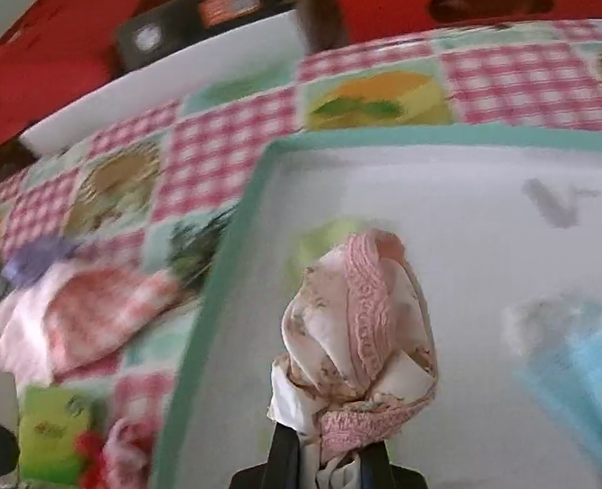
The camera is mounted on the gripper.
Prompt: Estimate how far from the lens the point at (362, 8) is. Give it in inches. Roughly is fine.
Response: 17 inches

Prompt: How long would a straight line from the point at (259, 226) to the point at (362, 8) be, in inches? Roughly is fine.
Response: 12 inches

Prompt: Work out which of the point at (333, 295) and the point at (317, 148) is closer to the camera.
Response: the point at (333, 295)

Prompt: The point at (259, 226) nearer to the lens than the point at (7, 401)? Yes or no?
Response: no

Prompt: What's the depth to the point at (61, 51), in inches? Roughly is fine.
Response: 18 inches

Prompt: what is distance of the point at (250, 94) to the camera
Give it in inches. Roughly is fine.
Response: 16 inches

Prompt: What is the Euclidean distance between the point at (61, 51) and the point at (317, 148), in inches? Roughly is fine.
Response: 15 inches

